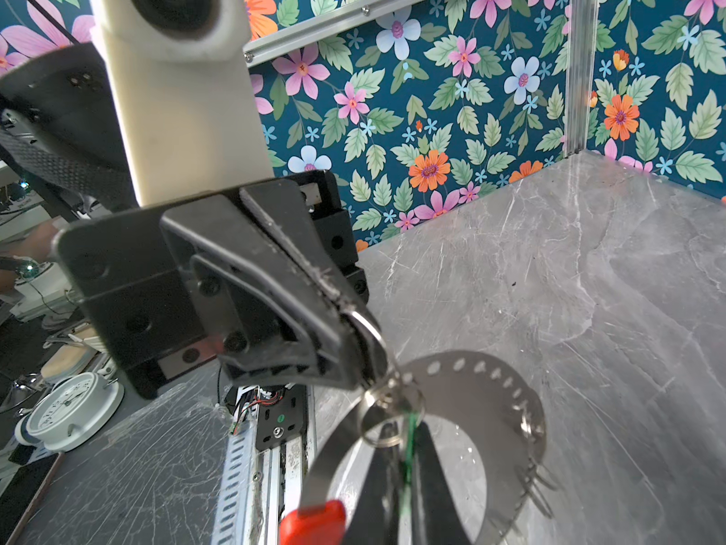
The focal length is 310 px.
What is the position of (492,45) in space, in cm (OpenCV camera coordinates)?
(26.7, -44.0, 58.8)

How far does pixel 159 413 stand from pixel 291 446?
0.895 feet

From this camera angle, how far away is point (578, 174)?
608 millimetres

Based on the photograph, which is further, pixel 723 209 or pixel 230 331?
pixel 723 209

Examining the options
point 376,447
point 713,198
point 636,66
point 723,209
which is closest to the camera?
point 376,447

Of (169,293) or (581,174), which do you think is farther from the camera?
(581,174)

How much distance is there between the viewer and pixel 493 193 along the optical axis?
671 mm

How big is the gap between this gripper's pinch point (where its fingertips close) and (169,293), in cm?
9.0

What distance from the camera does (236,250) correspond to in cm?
9.0

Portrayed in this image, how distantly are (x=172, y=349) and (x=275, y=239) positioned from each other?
0.206 feet

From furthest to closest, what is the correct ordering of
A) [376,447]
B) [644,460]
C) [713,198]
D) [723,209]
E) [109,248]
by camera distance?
1. [713,198]
2. [723,209]
3. [644,460]
4. [109,248]
5. [376,447]

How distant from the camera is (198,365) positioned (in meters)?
0.134

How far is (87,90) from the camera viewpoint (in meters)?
0.153

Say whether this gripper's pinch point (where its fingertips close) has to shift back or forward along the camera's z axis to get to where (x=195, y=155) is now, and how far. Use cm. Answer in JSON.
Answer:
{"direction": "forward", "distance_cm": 2.6}

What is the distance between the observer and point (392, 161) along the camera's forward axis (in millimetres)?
688

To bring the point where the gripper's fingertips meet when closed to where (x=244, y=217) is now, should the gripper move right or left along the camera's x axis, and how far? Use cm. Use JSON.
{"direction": "left", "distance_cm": 4.9}

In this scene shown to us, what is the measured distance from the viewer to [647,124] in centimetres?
52.3

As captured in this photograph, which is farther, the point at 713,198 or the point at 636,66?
the point at 636,66

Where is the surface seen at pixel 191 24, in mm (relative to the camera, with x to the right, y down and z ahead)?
(-51, -70, 98)

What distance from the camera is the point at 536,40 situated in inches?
23.33

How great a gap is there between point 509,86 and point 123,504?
94.9 cm

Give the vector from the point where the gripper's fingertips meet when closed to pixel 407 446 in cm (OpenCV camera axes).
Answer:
(0.0, -0.5, -1.5)

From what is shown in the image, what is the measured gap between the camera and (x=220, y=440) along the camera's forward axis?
0.473 meters

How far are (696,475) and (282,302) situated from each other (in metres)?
0.396

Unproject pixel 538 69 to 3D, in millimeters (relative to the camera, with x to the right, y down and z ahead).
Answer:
(392, -425, 624)

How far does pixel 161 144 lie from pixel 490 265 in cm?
50.4

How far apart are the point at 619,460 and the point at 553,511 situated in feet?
0.264
